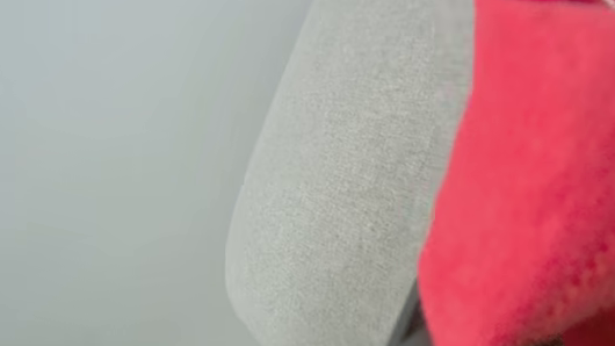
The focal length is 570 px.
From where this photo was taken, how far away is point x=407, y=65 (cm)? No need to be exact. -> roughly 35 cm
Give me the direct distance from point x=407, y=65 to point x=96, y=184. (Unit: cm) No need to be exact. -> roughly 66 cm
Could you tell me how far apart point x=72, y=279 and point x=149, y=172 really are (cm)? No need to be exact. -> roughly 18 cm
